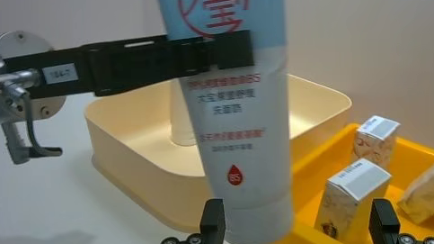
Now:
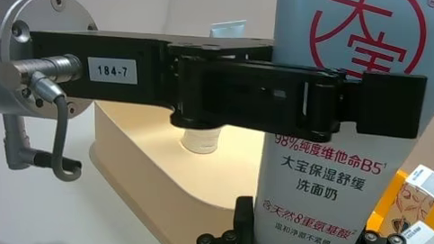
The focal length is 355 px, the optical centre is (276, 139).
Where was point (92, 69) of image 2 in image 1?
[46, 76]
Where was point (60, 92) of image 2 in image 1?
[24, 91]
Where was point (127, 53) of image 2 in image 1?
[66, 59]
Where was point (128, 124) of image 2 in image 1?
[118, 131]
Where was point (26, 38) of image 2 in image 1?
[1, 64]
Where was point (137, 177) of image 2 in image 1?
[129, 170]
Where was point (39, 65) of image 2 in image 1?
[8, 77]
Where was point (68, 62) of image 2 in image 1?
[30, 73]
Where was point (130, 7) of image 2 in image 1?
[110, 32]
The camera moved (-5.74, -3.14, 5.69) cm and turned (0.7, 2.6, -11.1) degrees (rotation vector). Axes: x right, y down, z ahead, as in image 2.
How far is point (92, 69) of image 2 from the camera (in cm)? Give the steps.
Match in image 1: (46, 76)
Lens distortion: small
Without the rotation = (46, 76) rotated by (-0.7, -2.6, 11.1) degrees = (40, 33)
Shift in x = 40 - 92 = -52 px
Pixels from centre = 40 - 276 = -236 px
Depth = (focal length · move right - pixels from centre · move ahead) / shift = (355 · (-5.74) - (-236) · 5.69) / (-52) = (-2037.7 - (-1342.84)) / (-52) = -694.86 / (-52) = 13.4 cm
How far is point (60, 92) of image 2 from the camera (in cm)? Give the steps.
Match in image 1: (24, 91)
Lens distortion: small
Without the rotation = (24, 91) rotated by (-0.7, -2.6, 11.1) degrees = (14, 43)
Shift in y = 43 - 92 = -49 px
Pixels from centre = 43 - 139 = -96 px
Depth = (focal length · move down - pixels from centre · move ahead) / shift = (355 · (-3.14) - (-96) · 5.69) / (-49) = (-1114.7 - (-546.24)) / (-49) = -568.46 / (-49) = 11.6 cm
